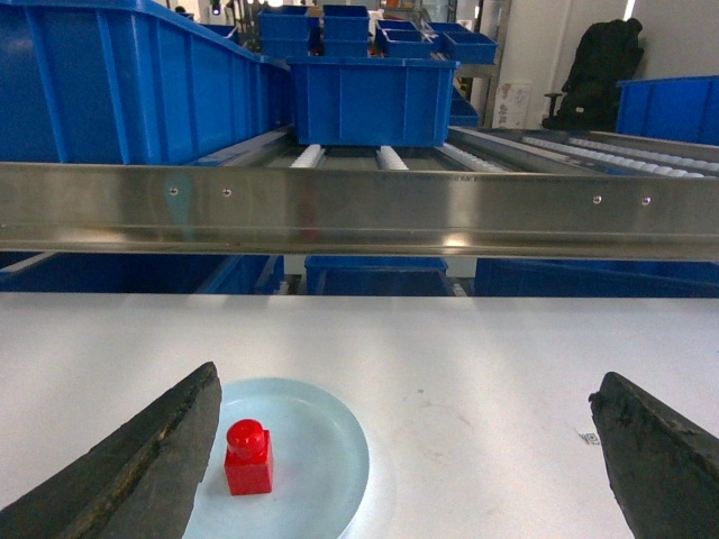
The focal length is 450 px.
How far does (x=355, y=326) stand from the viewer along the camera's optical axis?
0.542m

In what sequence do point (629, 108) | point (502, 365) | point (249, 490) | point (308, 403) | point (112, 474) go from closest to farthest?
point (112, 474) < point (249, 490) < point (308, 403) < point (502, 365) < point (629, 108)

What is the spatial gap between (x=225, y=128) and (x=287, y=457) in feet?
1.872

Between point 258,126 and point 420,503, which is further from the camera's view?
point 258,126

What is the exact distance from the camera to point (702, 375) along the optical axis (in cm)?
49.4

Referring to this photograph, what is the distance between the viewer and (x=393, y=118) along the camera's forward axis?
3.141 ft

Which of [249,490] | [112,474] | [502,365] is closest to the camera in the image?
[112,474]

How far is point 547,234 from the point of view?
0.536 m

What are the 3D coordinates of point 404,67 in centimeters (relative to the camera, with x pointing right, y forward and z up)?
(7.1, 91.2, 43.1)

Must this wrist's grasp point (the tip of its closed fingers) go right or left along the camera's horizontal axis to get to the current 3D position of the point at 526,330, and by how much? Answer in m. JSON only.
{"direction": "right", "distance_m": 0.183}

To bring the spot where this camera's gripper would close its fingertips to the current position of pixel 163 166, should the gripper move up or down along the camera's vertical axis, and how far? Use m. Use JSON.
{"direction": "up", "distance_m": 0.141}

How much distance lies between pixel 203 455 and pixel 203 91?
654 mm

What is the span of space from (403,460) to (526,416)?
13.2 cm

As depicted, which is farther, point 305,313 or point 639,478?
point 305,313

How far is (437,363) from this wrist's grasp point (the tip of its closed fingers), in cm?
40.0

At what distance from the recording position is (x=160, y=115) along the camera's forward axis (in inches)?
19.69

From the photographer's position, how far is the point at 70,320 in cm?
53.1

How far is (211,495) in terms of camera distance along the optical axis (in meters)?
0.339

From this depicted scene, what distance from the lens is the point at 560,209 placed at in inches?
20.63

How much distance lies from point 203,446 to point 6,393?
18.57 inches

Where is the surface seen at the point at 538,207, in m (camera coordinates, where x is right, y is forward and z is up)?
(0.195, 0.519, 0.083)

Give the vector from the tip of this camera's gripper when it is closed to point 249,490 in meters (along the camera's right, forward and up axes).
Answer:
(-0.100, 0.235, -0.137)

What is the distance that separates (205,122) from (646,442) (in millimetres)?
684

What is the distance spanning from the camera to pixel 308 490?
0.346 meters

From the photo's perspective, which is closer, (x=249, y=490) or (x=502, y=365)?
(x=249, y=490)

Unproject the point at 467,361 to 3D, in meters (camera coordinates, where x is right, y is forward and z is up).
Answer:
(0.108, 0.496, -0.091)

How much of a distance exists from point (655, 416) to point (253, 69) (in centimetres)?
93.9
